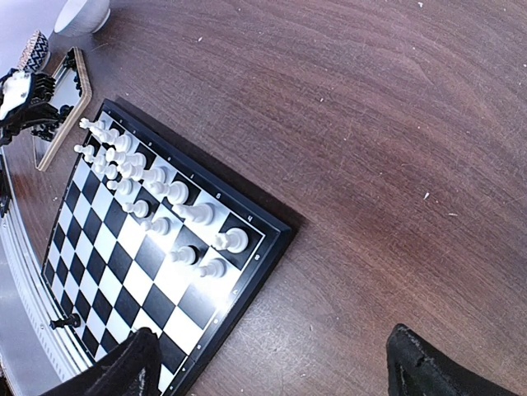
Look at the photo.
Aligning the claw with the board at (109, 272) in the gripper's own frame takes 0.166 metres left and 0.085 metres down.
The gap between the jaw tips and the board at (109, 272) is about 0.230 metres.
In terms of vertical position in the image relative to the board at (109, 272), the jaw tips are further down.
